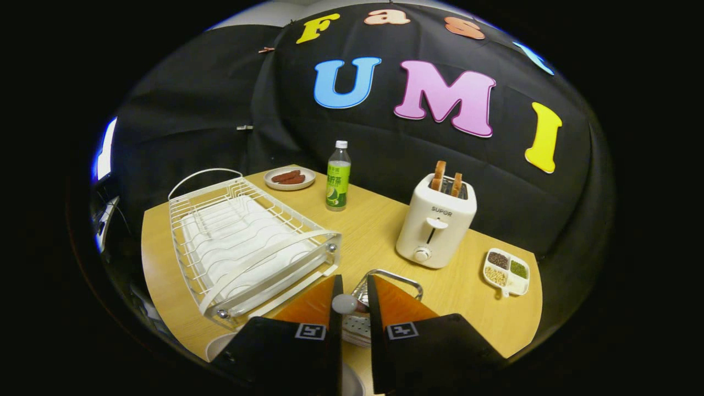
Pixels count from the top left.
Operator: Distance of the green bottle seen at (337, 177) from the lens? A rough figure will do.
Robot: The z-distance from the camera to the green bottle seen at (337, 177) is 43 cm.
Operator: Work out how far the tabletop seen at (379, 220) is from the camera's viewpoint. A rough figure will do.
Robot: The image puts the tabletop seen at (379, 220) at a depth of 47 cm.
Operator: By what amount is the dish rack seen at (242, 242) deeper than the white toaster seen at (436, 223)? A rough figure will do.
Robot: From the camera, the dish rack seen at (242, 242) is more distant than the white toaster seen at (436, 223) by 4 cm.
